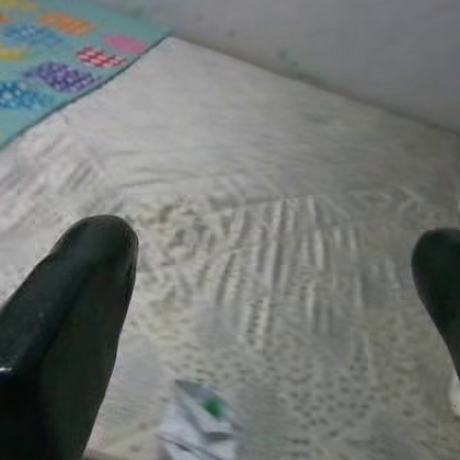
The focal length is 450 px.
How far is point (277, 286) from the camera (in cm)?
66.0
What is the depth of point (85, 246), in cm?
8.2
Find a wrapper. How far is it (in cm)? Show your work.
Location: (203, 426)
Edges: (160, 427), (233, 427)
Size in the image = 233 - 160 = 73 px
Actual size: about 7.7 cm
Distance = focal length * actual size / size in the image = 450 * 7.7 / 73 = 47.5 cm
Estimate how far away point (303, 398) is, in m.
0.519
